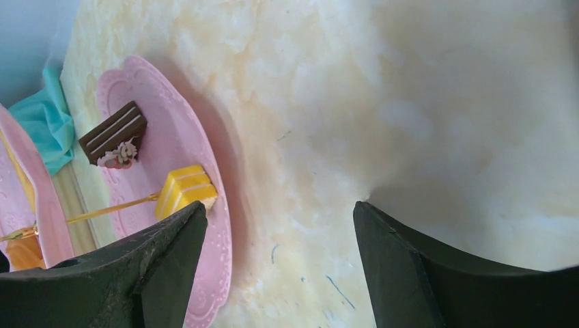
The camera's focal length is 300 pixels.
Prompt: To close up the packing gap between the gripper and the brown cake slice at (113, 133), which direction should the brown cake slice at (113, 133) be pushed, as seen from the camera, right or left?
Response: right

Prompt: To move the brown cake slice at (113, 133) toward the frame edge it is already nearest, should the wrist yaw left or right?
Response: right

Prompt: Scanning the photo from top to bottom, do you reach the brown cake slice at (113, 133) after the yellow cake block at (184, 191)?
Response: no

